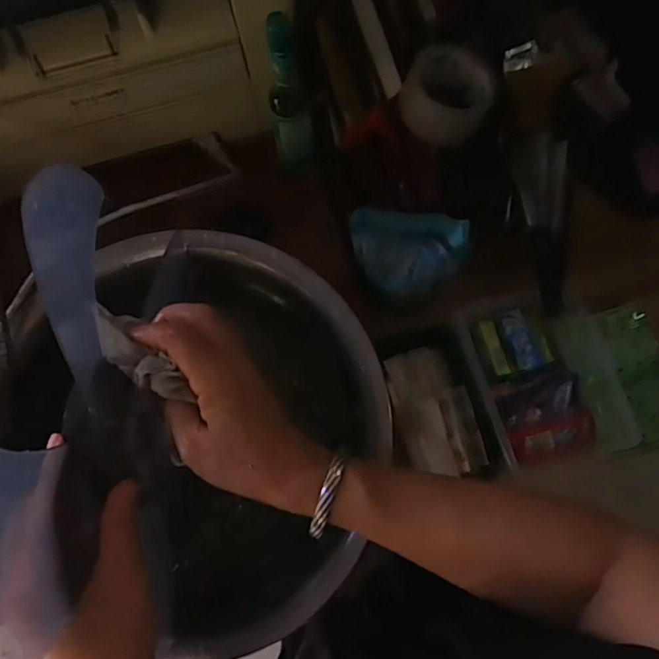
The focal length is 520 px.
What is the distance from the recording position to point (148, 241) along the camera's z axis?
46.6cm

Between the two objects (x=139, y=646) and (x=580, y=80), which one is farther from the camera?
(x=580, y=80)

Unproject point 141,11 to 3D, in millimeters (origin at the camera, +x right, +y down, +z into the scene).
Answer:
(-159, -268, 441)

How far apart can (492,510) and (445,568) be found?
0.159ft

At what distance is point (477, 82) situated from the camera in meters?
0.526

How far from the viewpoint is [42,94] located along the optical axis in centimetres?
46.2

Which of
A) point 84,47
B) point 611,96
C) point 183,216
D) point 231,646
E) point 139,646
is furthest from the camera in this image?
point 611,96

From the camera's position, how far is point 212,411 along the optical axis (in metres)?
0.309

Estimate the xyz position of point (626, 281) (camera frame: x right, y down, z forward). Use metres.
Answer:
(0.415, -0.067, 0.730)

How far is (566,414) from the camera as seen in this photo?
1.745 feet

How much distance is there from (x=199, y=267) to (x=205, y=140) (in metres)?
0.194

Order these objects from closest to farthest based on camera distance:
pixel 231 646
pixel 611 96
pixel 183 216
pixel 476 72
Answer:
pixel 231 646
pixel 476 72
pixel 183 216
pixel 611 96

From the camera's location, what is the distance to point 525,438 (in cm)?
50.4

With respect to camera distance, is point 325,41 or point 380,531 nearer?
point 380,531

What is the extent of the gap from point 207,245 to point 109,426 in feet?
0.650

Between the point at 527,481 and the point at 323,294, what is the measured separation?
0.256m

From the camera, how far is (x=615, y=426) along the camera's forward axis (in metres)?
0.544

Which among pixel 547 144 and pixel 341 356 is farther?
pixel 547 144

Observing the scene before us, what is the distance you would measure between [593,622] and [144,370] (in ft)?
0.929

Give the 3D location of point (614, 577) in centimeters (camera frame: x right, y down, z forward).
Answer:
(14.8, 12.9, 27.2)

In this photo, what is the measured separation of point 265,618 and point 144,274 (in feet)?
0.899

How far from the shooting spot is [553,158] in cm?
56.8

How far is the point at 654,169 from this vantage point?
0.618m
